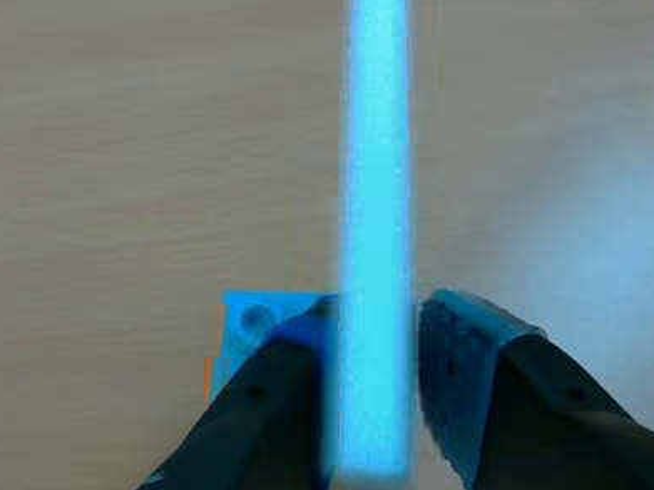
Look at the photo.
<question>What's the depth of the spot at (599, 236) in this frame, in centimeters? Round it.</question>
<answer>It's 18 centimeters away.</answer>
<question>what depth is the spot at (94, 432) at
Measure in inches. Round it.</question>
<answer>Roughly 6 inches.</answer>
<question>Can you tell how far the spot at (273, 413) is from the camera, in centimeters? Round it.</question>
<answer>Roughly 10 centimeters.</answer>
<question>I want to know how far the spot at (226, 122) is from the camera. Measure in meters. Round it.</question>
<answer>The depth is 0.21 meters.</answer>
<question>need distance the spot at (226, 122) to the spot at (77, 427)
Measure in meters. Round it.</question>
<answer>Approximately 0.10 meters.</answer>
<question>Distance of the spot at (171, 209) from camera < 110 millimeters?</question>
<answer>no</answer>
